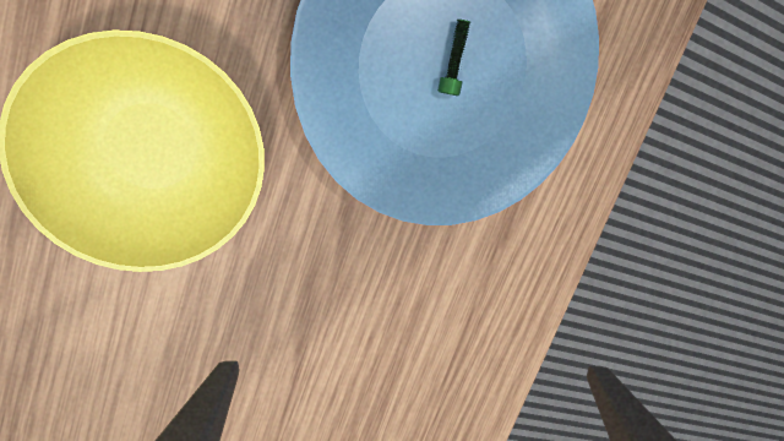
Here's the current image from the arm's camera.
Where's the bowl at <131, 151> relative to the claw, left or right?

left

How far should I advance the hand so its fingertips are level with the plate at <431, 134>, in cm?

25

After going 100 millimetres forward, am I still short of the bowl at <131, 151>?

yes

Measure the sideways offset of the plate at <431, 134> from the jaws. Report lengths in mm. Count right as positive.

+24

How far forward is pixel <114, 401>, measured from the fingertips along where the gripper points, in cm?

16

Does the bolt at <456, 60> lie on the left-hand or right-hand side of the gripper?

right

